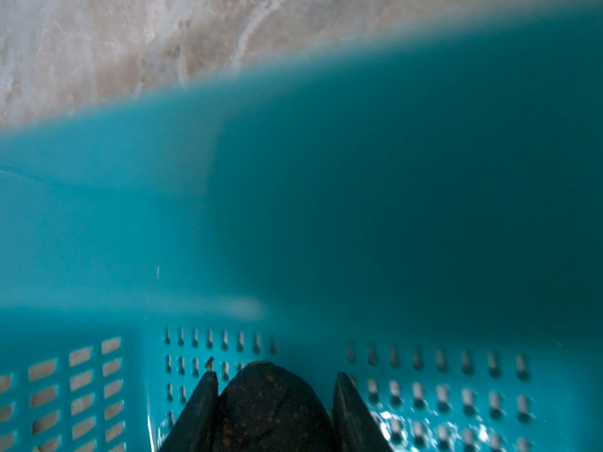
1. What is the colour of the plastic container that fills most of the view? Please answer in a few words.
Teal, or blue-green.
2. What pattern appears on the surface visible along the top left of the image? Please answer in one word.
Marbled
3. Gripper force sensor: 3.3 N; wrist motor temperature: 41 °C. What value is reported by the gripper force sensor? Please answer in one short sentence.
The gripper force sensor reports 3.3 N.
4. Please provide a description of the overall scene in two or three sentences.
The view looks into a teal plastic basket with rows of perforations in its base and sides. A dark, rounded object with a rough surface is positioned between two dark gripper fingers at the bottom edge of the image. A beige and grey stone-like surface is visible beyond the rim of the basket.
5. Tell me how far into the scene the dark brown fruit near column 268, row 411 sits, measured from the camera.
Approx. 7.1 centimetres
